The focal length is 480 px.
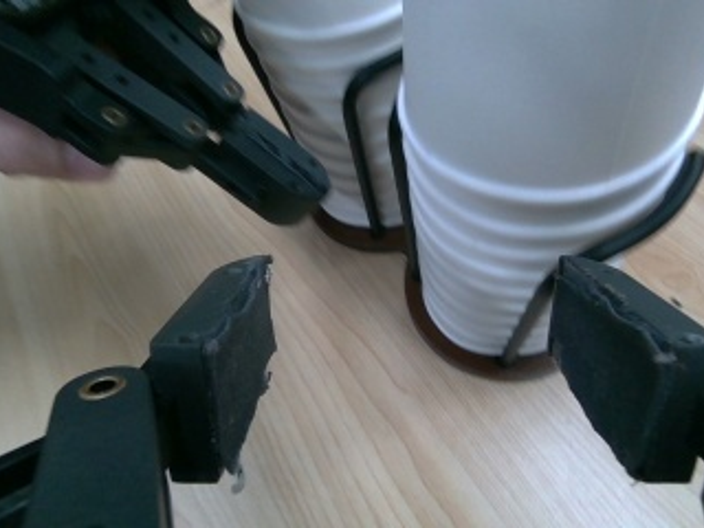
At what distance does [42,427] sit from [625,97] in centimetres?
32.0

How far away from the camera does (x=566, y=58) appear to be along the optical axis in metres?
0.103

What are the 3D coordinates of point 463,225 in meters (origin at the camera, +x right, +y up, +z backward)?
(0.037, 0.013, -0.156)

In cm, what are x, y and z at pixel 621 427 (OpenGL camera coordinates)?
(4.4, -2.7, -7.6)

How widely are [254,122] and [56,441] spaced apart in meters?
0.137

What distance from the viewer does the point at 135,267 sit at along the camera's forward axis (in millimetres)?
319

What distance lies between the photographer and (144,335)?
293 mm

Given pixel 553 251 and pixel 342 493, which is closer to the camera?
pixel 553 251

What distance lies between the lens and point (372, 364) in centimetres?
25.8

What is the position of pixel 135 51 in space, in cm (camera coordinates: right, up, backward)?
(-7.2, 7.1, -16.2)

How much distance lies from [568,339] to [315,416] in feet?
0.594

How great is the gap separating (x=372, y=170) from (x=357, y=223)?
0.181 ft

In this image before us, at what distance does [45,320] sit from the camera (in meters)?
0.312

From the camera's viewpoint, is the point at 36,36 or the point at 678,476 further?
the point at 36,36

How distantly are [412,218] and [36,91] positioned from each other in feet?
0.462

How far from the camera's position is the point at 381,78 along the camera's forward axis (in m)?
0.187

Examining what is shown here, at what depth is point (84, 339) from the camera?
30.0 cm

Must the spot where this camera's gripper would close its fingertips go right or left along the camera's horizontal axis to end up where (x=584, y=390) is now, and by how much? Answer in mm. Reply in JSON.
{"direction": "right", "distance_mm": 30}

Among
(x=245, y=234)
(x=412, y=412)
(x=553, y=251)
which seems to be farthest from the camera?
(x=245, y=234)

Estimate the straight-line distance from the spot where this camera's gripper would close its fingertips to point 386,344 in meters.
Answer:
0.155

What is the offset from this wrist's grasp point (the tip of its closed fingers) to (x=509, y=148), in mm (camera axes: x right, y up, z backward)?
(28, 37, -14)

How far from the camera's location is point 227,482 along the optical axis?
0.798ft

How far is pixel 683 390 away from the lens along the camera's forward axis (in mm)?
66

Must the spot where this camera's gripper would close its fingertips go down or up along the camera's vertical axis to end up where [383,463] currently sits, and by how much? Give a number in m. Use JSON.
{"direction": "down", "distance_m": 0.091}

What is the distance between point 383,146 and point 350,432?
14.3 centimetres

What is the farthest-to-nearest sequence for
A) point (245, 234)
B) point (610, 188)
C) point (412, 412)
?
point (245, 234) > point (412, 412) > point (610, 188)

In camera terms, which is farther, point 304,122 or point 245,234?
point 245,234
